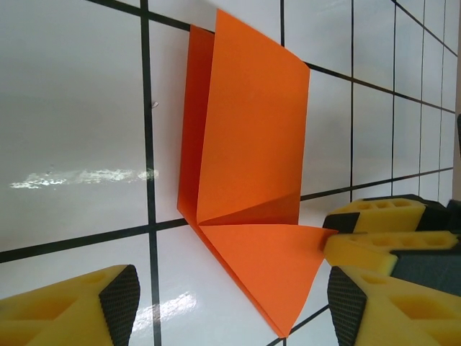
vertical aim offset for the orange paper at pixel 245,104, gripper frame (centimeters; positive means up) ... 3.6
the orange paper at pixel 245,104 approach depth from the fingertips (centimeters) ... 9.4
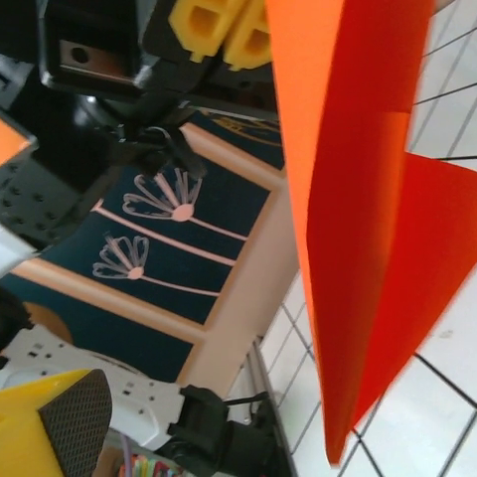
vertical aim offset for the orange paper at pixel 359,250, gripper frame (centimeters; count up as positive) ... 3.5
